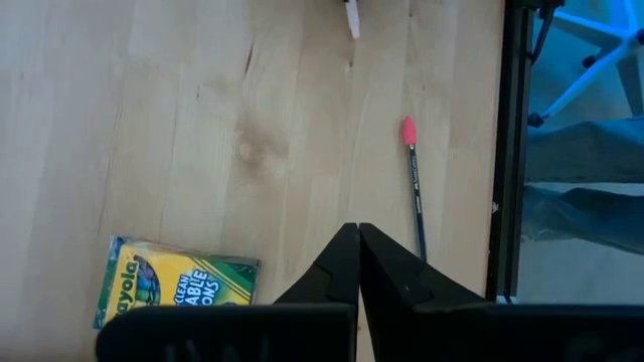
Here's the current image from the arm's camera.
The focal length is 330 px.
<question>Sorting detections by x ascending, would the green-yellow crayon box near (157, 275) come before or after an object sitting exactly at the image centre?</question>
<answer>Before</answer>
<question>Which way should the green-yellow crayon box near (157, 275) slide to get farther from the centre of the photo, right or left?</question>
<answer>Left</answer>
